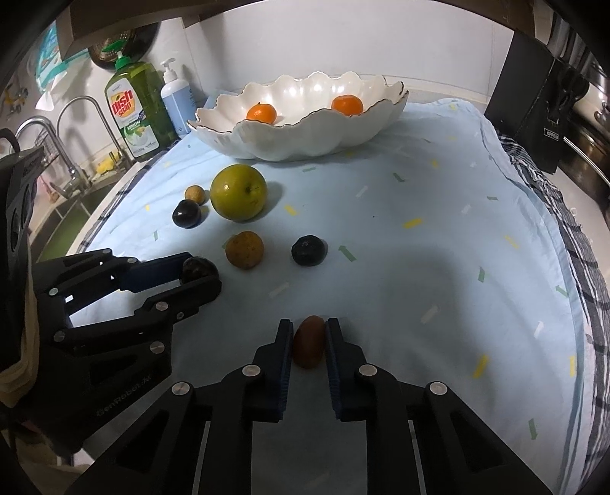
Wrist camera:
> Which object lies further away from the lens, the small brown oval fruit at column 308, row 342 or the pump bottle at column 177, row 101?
pump bottle
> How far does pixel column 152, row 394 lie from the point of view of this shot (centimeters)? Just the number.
11.0
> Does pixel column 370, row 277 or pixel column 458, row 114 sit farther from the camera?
pixel column 458, row 114
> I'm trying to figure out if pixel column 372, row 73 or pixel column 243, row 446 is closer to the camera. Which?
pixel column 243, row 446
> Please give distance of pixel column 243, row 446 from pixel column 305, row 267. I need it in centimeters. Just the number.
11.9
